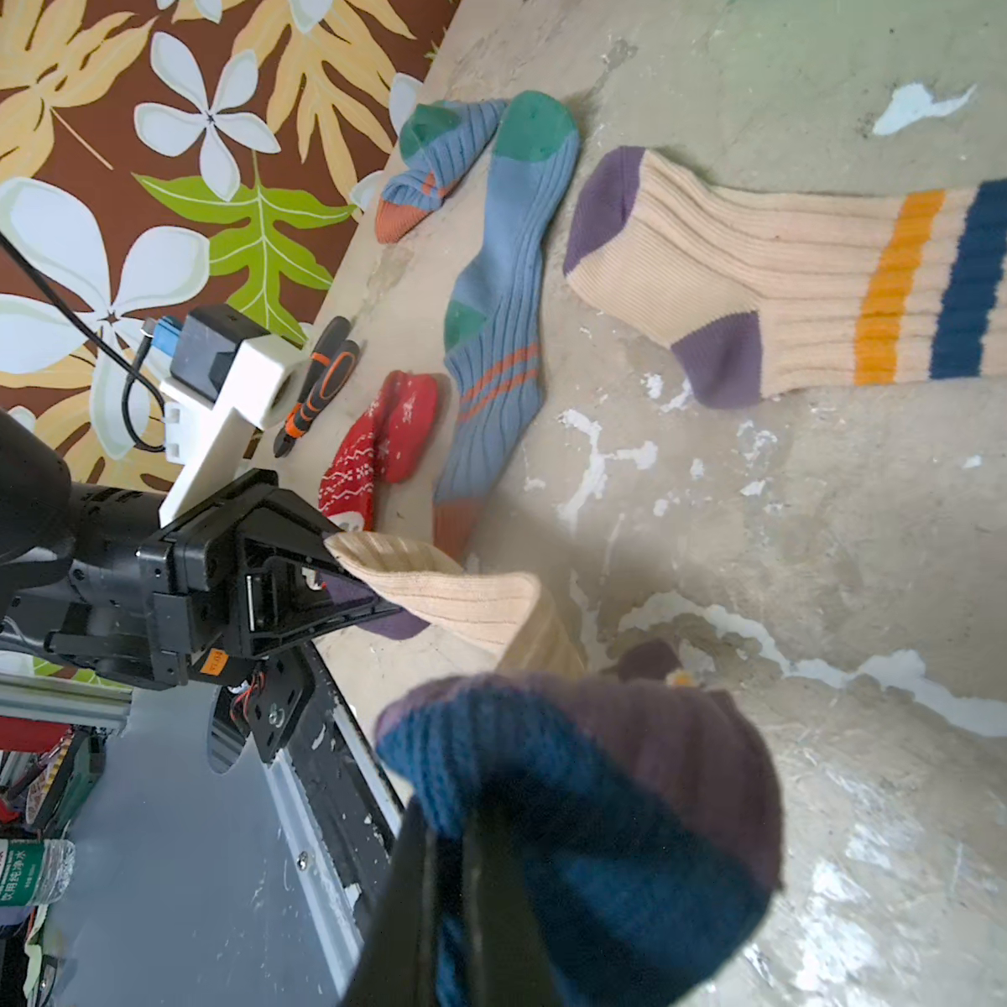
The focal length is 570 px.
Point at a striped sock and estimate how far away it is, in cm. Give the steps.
Pixel: (446, 134)
Endpoints: (375, 228), (469, 103)
Apparent size = sqrt((469 - 375)^2 + (228 - 103)^2) = 156 px
Real size: about 13.4 cm
Distance from the camera = focal length * real size / apparent size = 570 * 13.4 / 156 = 49.0 cm
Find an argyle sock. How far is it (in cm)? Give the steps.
Pixel: (490, 323)
Endpoints: (467, 538), (531, 91)
Apparent size = sqrt((531 - 467)^2 + (538 - 91)^2) = 452 px
Real size: about 30.1 cm
Distance from the camera = focal length * real size / apparent size = 570 * 30.1 / 452 = 38.0 cm
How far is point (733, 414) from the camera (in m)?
0.244
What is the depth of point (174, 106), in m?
0.596
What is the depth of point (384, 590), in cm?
24.2
